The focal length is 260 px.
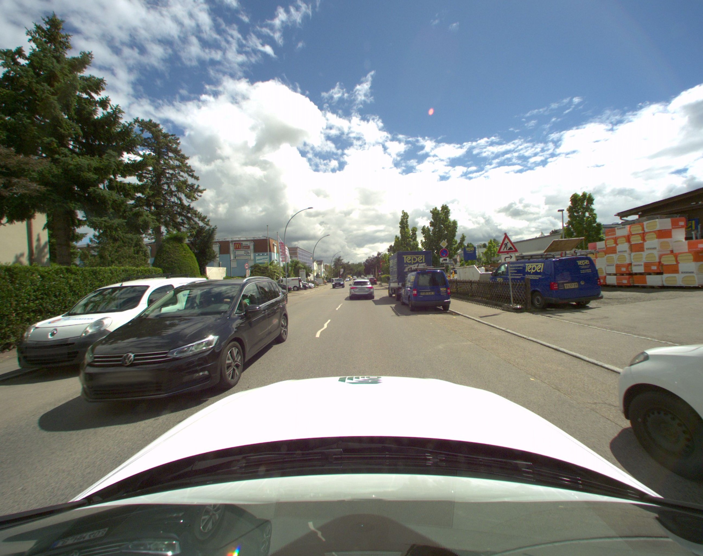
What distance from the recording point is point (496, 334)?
669 cm

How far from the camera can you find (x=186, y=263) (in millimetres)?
13547

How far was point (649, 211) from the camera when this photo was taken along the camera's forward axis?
59.2ft

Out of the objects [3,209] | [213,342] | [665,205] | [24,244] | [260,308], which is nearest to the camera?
[213,342]

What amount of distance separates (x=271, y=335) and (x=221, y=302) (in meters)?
1.65

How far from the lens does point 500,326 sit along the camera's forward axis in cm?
754

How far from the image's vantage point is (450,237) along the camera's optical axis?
29137 mm

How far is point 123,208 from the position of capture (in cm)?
1051

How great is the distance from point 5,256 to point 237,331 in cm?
1839

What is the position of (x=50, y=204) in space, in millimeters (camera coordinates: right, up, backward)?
(-10124, 2348, -8698)

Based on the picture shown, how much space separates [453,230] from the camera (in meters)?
29.1

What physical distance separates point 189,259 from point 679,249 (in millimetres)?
23424

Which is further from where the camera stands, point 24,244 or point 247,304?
point 24,244

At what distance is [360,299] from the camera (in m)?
18.5

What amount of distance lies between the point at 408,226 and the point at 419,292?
27.5m

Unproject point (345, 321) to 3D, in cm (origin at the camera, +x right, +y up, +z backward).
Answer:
(-39, -159, -930)

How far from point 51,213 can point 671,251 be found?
27277 millimetres

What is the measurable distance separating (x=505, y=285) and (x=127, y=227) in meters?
17.4

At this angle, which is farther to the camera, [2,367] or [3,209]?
[3,209]

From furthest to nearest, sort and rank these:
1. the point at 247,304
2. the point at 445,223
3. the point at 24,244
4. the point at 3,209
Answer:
1. the point at 445,223
2. the point at 24,244
3. the point at 3,209
4. the point at 247,304

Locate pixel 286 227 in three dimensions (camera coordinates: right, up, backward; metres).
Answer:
(-8.31, 5.79, -31.32)

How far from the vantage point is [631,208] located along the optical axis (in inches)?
749
